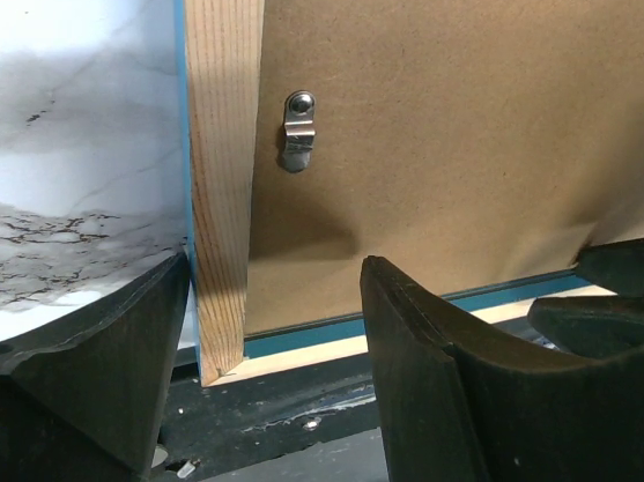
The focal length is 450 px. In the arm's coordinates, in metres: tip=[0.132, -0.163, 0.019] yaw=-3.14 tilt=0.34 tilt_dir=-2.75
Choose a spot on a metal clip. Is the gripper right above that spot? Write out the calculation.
Metal clip: at (300, 132)
Spot straight below the gripper: (275, 263)
Gap right in the image ≈ 0.007 m
Gap up in the image ≈ 0.051 m
Image right, in the arm's axes = (cos(yaw), sin(yaw)) = (cos(-3.14), sin(-3.14)) = (-1.000, -0.002)
Image up, in the arm's axes = (-sin(yaw), cos(yaw)) = (0.002, -1.000)
Move = gap right · image right + gap up · image up = 0.007 · (-1.000, -0.002) + 0.051 · (0.002, -1.000) = (-0.007, -0.051) m
New position = tip + move = (0.132, -0.163) + (-0.007, -0.051) = (0.125, -0.214) m
Distance to move = √((-0.007)² + (-0.051)²) = 0.051 m
Lined up (within 0.02 m)? 0.051 ≥ 0.02, so no
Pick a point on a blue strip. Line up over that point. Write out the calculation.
Blue strip: at (500, 294)
Spot straight below the gripper: (275, 263)
Gap right in the image ≈ 0.102 m
Gap up in the image ≈ -0.051 m
Image right, in the arm's axes = (cos(yaw), sin(yaw)) = (cos(-3.14), sin(-3.14)) = (-1.000, -0.002)
Image up, in the arm's axes = (-sin(yaw), cos(yaw)) = (0.002, -1.000)
Move = gap right · image right + gap up · image up = 0.102 · (-1.000, -0.002) + (-0.051) · (0.002, -1.000) = (-0.102, 0.051) m
New position = tip + move = (0.132, -0.163) + (-0.102, 0.051) = (0.030, -0.112) m
Distance to move = √((-0.102)² + 0.051²) = 0.114 m
Lined up already (within 0.02 m)? 0.114 ≥ 0.02, so no
